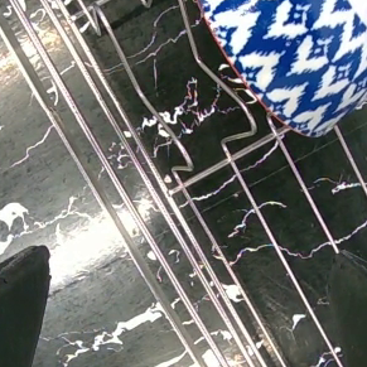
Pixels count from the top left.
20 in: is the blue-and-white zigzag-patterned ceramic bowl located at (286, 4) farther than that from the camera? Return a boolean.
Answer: false
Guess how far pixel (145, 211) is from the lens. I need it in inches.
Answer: approximately 12.1 in
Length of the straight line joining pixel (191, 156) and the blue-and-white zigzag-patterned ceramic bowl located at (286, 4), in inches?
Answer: approximately 5.5 in
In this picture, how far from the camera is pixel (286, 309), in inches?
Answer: approximately 12.4 in
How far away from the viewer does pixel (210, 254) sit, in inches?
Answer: approximately 12.3 in
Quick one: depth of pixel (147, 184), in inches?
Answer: approximately 11.9 in
